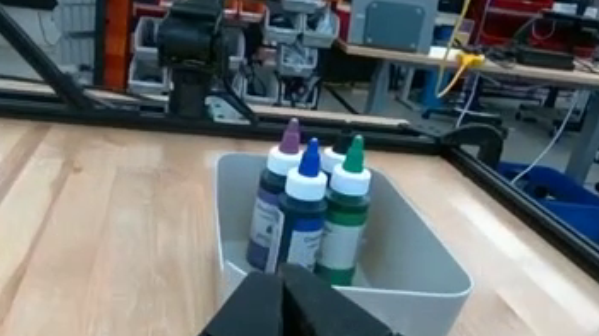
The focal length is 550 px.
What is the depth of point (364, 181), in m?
0.384
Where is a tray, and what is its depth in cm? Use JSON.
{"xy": [401, 249], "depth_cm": 39.2}
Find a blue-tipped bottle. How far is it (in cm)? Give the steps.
Pixel: (302, 207)
Opposite edges: (280, 202), (324, 210)
Apparent size = sqrt((324 - 280)^2 + (210 - 202)^2) = 45 px
Physical size ≈ 3.0 cm
Distance from the camera = focal length * physical size / apparent size = 550 * 3.0 / 45 = 36.7 cm
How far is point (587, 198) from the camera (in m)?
2.570
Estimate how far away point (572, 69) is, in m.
2.565
